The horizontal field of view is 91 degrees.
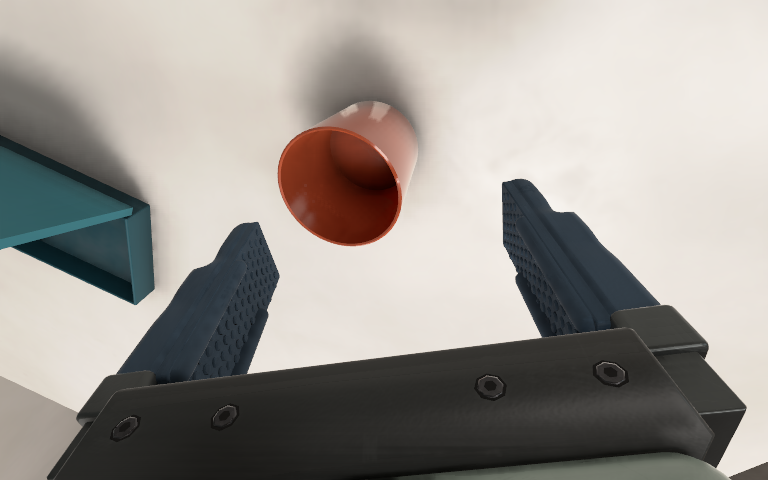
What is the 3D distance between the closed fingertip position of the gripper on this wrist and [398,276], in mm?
193

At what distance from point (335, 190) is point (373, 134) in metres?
0.078

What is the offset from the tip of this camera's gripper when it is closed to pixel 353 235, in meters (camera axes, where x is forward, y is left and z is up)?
(0.092, 0.019, 0.000)

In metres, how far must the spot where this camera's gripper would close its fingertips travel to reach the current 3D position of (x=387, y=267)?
0.188

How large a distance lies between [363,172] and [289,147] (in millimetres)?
81

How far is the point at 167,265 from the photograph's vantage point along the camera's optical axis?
1.388 feet

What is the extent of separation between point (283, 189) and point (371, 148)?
0.075 metres

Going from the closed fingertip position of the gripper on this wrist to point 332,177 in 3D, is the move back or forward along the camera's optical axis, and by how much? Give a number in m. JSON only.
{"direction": "forward", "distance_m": 0.125}

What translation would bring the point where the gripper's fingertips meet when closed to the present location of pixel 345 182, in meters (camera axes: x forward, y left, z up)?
(0.133, 0.029, 0.040)

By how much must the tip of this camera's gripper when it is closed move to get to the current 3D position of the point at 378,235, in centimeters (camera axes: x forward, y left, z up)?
(7.7, 0.3, 0.0)

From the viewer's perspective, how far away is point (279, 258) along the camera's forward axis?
0.370 m

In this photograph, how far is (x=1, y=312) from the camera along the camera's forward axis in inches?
23.78

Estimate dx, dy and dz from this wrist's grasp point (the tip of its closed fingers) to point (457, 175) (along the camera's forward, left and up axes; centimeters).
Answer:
(12.1, -5.4, 4.3)

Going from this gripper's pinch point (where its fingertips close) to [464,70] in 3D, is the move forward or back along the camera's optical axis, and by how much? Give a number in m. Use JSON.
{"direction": "forward", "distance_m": 0.082}

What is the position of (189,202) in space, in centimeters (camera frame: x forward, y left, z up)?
(36.0, 18.5, 3.6)

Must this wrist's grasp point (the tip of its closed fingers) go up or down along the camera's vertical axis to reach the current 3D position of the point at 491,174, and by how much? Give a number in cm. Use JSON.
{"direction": "up", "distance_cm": 4.3}

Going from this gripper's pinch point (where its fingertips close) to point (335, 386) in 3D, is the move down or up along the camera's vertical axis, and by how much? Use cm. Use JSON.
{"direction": "down", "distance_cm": 2.8}

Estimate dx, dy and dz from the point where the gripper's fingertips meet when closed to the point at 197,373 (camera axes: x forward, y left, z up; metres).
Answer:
(-0.056, 0.047, -0.037)

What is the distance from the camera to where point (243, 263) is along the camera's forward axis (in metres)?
0.127

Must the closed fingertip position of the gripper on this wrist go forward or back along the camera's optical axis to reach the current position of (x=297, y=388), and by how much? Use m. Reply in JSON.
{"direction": "back", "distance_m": 0.089}
